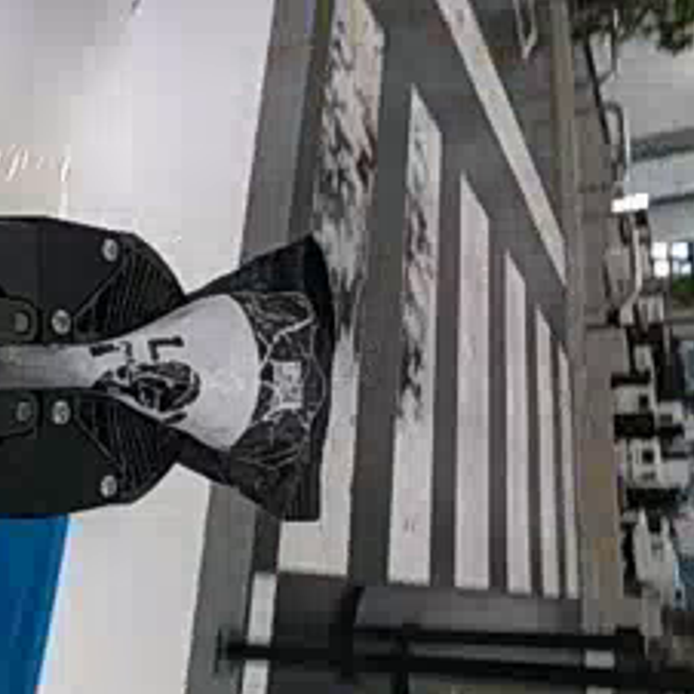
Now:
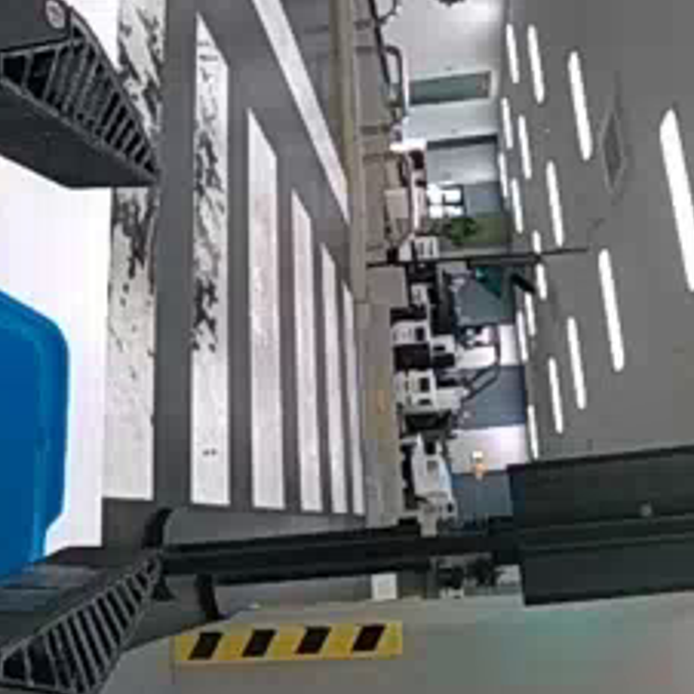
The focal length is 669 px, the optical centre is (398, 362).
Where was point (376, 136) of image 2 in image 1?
[595, 195]
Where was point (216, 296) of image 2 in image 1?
[422, 361]
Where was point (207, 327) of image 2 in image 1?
[412, 393]
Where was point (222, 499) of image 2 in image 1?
[421, 578]
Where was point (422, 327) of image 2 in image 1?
[646, 393]
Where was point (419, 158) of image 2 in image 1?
[642, 215]
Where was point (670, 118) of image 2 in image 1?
out of view
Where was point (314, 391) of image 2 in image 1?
[525, 462]
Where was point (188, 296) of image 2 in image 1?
[394, 362]
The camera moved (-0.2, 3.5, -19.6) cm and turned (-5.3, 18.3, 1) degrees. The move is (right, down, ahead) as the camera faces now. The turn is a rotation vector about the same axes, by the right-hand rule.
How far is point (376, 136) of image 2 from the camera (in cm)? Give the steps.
Match in image 1: (595, 195)
Lens distortion: small
With the camera's turn undone = (595, 195) rotated by (5.3, -18.3, -1) degrees = (375, 134)
Shift in y = 134 - 136 = -2 px, too small to triangulate
Depth ~ 735.5 cm
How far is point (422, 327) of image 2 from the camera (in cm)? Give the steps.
Match in image 1: (646, 393)
Lens distortion: small
With the camera's turn undone = (646, 393) rotated by (5.3, -18.3, -1) degrees = (422, 328)
Shift in y = 328 - 327 = 1 px, too small to triangulate
Depth ~ 724.7 cm
